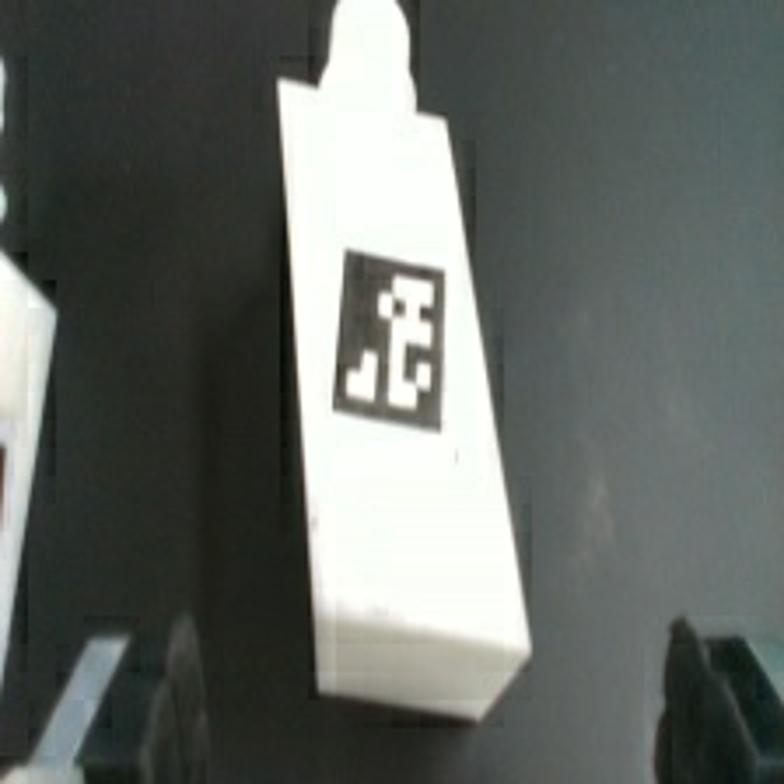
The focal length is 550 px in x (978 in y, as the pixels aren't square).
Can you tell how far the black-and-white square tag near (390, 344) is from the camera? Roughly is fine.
Around 10cm

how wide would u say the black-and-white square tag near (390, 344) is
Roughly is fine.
Around 2cm

